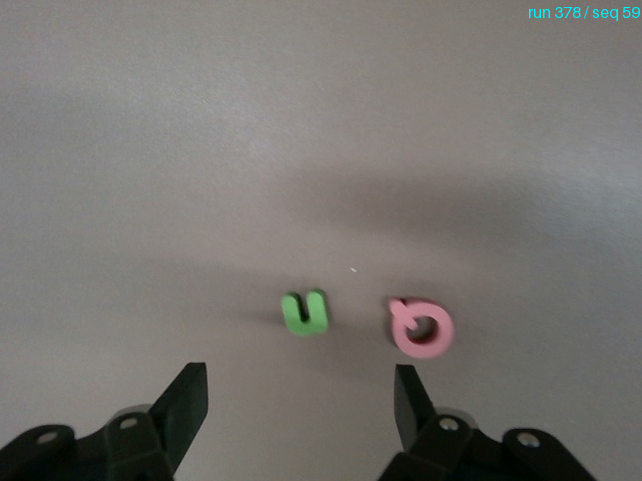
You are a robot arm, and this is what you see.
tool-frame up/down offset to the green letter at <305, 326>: 1.2 centimeters up
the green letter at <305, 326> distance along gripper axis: 5.6 centimeters
